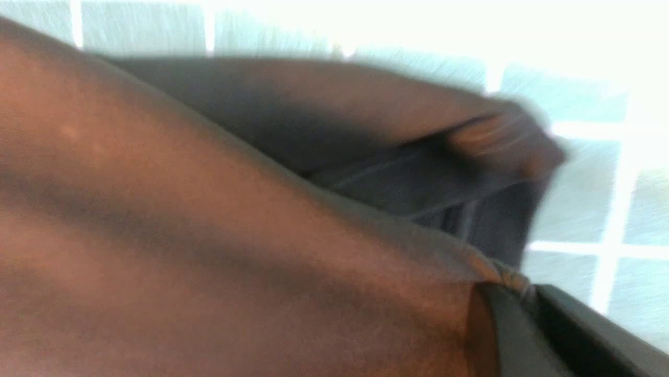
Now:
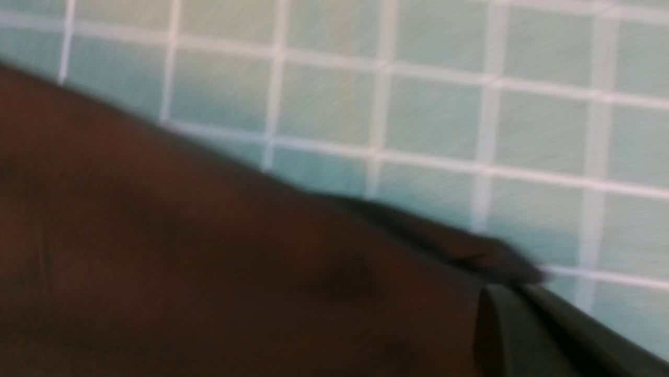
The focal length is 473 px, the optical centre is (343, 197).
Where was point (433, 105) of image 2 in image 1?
out of view
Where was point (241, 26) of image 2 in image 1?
out of view
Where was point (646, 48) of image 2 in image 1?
out of view
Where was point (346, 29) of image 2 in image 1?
out of view
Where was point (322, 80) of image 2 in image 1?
out of view
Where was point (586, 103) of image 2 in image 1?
out of view
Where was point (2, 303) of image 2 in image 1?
out of view
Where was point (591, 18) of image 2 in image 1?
out of view
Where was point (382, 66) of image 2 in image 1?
out of view
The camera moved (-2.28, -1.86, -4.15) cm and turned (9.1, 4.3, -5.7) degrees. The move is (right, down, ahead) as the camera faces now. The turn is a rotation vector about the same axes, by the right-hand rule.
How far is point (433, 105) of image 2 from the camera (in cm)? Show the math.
Match in image 1: out of view, so can't triangulate
Estimated depth ~ 20.9 cm
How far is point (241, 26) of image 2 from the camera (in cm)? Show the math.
Match in image 1: out of view, so can't triangulate
Estimated depth ~ 21.2 cm
